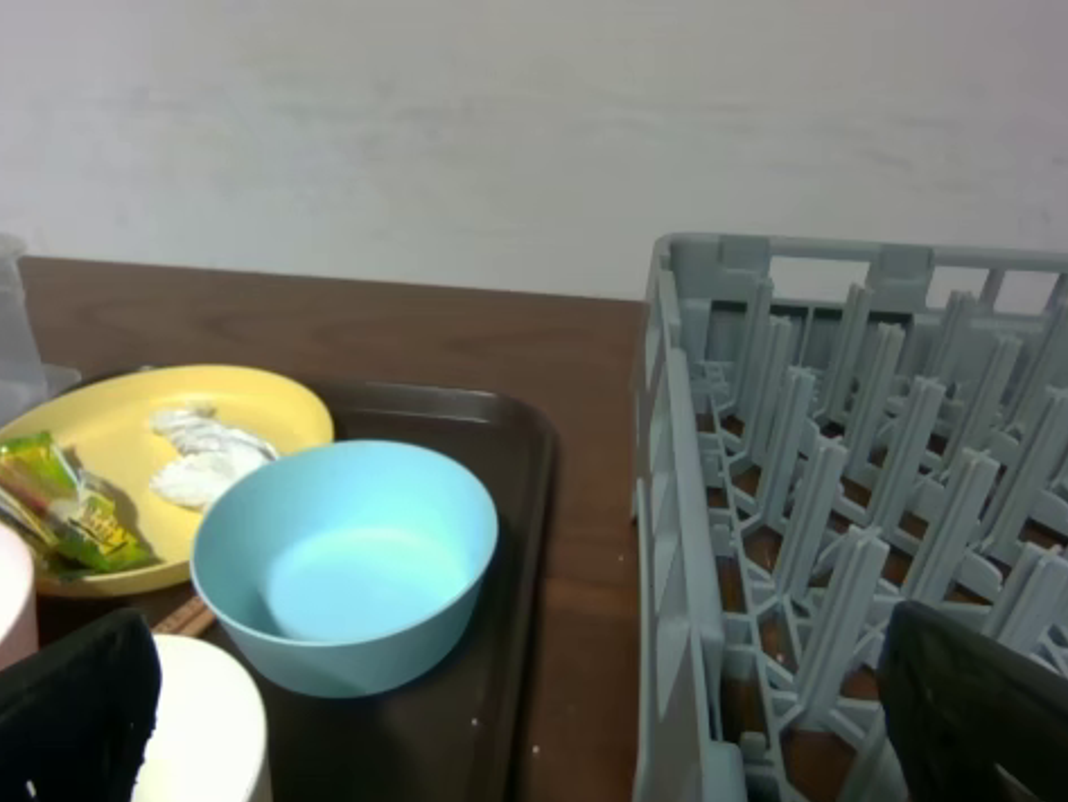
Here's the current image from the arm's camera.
**Question:** Can you estimate how wide the bowl @ column 346, row 538 actually is? Tell me briefly.
**Answer:** Close to 4.6in.

**Question:** What's the z-distance of the black tray @ column 407, row 748 from the camera? Tell me briefly.
**Answer:** Roughly 10.2in from the viewpoint.

**Question:** please estimate depth for the bowl @ column 346, row 538
Tell me briefly.
**Answer:** It's 13.4in away.

